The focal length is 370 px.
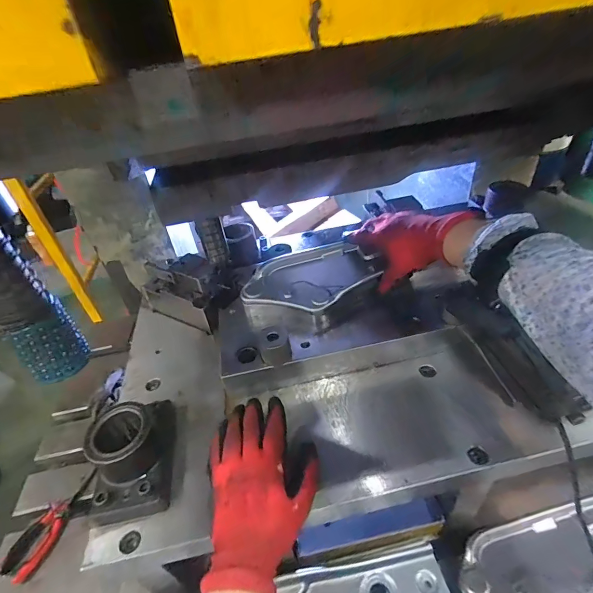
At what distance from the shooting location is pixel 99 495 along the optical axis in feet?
1.274

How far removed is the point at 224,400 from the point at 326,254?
268mm

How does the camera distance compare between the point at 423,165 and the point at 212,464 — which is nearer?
the point at 423,165

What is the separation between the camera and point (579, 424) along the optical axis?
15.48 inches

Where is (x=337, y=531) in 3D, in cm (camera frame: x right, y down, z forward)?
(6.2, 35.3, 54.9)

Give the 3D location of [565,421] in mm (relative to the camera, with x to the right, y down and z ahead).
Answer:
(302, 140, 410)

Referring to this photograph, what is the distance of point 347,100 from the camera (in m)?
0.337

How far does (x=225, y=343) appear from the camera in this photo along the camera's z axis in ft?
1.685

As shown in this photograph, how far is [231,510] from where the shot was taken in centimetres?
35.2

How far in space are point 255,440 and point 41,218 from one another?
950mm

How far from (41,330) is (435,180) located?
1.248 meters

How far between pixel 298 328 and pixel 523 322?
0.954 ft

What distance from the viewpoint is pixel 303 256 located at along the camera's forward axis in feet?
1.917

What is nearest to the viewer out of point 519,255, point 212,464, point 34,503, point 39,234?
point 519,255

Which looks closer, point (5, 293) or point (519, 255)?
point (5, 293)

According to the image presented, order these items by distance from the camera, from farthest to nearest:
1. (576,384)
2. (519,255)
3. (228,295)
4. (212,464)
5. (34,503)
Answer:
(34,503) > (228,295) > (212,464) > (519,255) > (576,384)

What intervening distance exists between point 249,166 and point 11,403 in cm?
243.2

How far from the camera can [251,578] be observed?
0.321 metres

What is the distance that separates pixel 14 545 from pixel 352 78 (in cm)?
82.3

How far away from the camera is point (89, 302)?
3.880 ft

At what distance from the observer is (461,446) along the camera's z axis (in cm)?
49.9

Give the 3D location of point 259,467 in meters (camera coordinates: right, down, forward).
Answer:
(-0.038, 0.174, 0.370)

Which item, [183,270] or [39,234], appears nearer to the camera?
[183,270]
